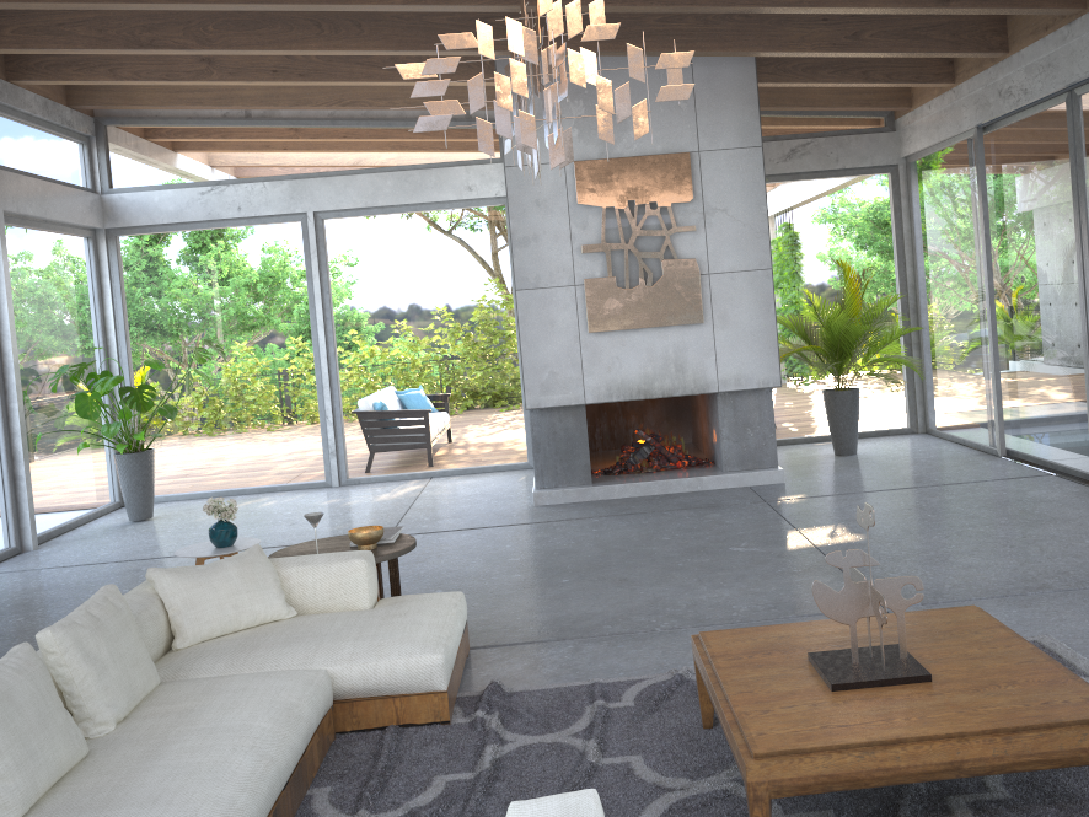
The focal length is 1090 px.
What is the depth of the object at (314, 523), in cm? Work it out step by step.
Endpoints: (320, 511), (315, 553)
True size ≈ 20.3 cm
Size in the image = sqrt((320 - 315)^2 + (553 - 511)^2) = 42 px
Depth = focal length * true size / size in the image = 1090 * 20.3 / 42 = 526.8 cm
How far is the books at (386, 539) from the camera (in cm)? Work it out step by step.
Endpoints: (352, 542), (400, 535)
True size ≈ 24.9 cm
Size in the image = sqrt((400 - 352)^2 + (542 - 535)^2) = 49 px
Depth = focal length * true size / size in the image = 1090 * 24.9 / 49 = 553.9 cm
